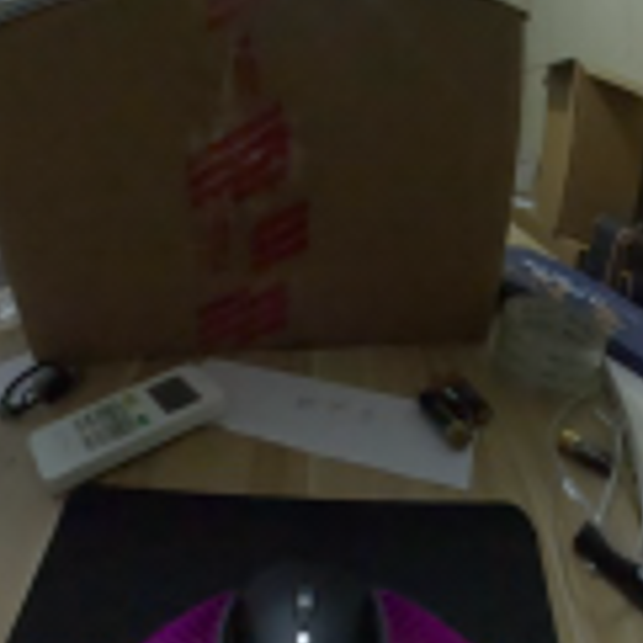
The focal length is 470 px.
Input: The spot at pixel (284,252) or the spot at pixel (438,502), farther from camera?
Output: the spot at pixel (284,252)
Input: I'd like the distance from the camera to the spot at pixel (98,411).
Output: 279 mm
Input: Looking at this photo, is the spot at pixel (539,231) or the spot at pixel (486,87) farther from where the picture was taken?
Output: the spot at pixel (539,231)
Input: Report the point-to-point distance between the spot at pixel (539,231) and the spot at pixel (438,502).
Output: 2011 mm
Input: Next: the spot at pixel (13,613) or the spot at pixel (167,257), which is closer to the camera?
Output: the spot at pixel (13,613)
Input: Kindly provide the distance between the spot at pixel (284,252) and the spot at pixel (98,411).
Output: 173 mm
